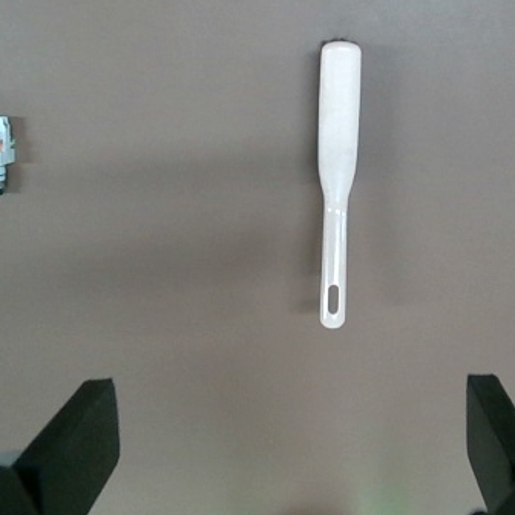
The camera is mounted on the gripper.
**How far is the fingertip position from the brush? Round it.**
The distance separating the brush from the fingertips is 43 cm.

